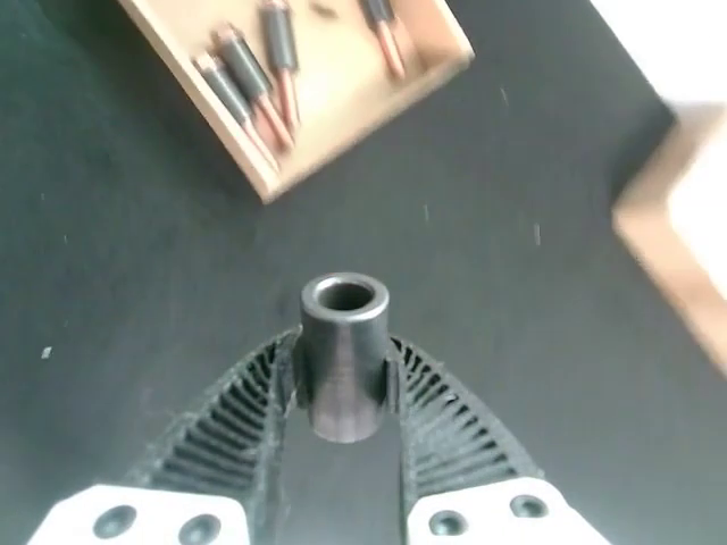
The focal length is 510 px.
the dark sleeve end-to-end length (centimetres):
4.2
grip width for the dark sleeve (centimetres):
2.0
